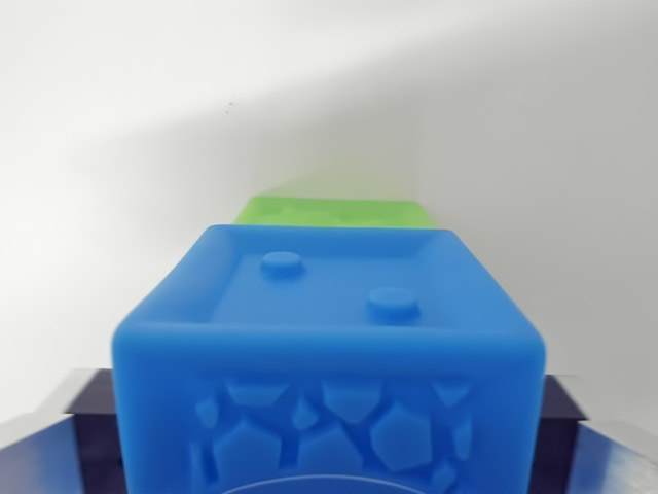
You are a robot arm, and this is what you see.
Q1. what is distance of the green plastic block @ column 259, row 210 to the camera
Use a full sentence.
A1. In this image, the depth of the green plastic block @ column 259, row 210 is roughly 6.1 inches.

